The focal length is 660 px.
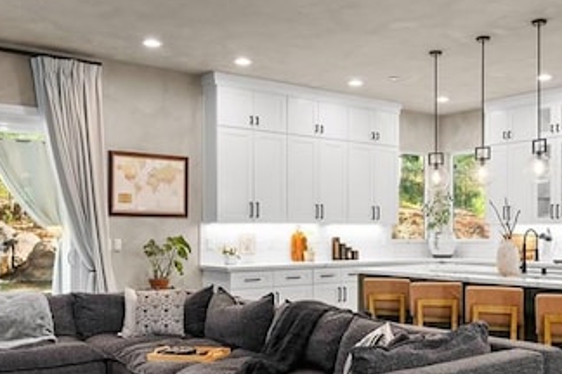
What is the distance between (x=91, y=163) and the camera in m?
6.77

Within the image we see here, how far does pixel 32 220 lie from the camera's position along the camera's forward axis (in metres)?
6.84

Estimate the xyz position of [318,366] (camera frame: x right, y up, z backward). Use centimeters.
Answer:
(23, -108, -391)

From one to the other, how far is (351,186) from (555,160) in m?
2.56

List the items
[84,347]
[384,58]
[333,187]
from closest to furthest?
1. [84,347]
2. [384,58]
3. [333,187]

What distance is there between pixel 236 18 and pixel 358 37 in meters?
1.12

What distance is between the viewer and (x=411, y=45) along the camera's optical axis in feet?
20.4

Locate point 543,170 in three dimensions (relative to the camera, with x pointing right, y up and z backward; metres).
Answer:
(2.26, 0.15, -5.49)

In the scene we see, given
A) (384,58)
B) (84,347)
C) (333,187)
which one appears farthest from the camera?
(333,187)

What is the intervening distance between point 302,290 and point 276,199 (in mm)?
1097

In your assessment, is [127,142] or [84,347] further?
[127,142]

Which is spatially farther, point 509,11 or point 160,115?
point 160,115

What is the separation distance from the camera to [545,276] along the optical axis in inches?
206

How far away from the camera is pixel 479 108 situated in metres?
9.16

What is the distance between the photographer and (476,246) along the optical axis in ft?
30.4

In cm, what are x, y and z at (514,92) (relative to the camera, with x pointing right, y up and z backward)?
(295, 120, -818)

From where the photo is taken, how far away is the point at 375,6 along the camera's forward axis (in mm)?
5159

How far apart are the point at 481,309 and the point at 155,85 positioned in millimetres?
4337

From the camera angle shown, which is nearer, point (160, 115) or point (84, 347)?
point (84, 347)

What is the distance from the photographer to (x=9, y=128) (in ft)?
22.2

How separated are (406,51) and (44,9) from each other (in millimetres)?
3152

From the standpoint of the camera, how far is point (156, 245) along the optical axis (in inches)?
284

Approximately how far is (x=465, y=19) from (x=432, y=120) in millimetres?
4554
